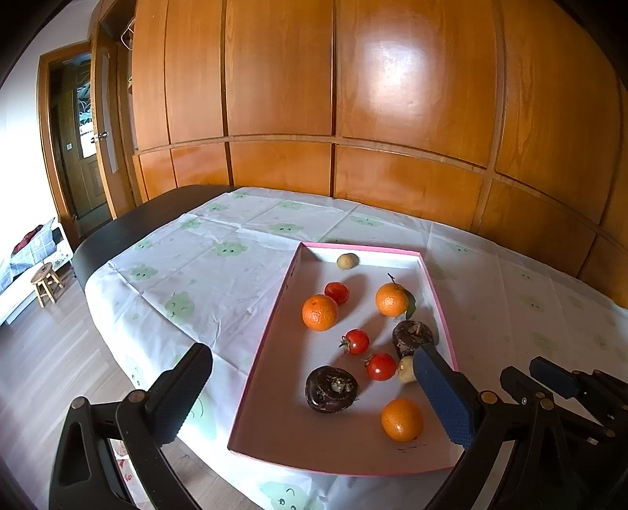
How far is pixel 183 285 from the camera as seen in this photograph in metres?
0.333

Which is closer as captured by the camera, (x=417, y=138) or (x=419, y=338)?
(x=419, y=338)

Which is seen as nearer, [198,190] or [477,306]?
[477,306]

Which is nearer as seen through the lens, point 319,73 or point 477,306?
point 477,306

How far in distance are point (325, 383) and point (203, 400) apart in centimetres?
12.1

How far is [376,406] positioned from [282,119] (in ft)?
2.202

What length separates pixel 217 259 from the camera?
1.276ft

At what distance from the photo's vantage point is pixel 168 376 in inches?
2.91

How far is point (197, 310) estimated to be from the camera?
28.9 centimetres

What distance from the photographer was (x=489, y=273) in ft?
1.175

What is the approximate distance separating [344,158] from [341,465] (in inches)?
23.77

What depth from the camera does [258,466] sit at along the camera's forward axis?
0.149m

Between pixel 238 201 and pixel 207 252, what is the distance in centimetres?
25.6

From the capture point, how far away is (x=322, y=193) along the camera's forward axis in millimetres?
640

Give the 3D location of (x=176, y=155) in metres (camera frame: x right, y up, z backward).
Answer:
(-0.574, 0.500, -0.813)

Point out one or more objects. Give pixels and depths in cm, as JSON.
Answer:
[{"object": "clothed table", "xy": [220, 275], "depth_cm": 35.5}, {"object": "pink-rimmed tray", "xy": [412, 271], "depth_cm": 35.1}]

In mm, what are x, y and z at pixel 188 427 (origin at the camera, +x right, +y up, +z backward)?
(-119, -148, -174)

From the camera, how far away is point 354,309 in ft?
0.952
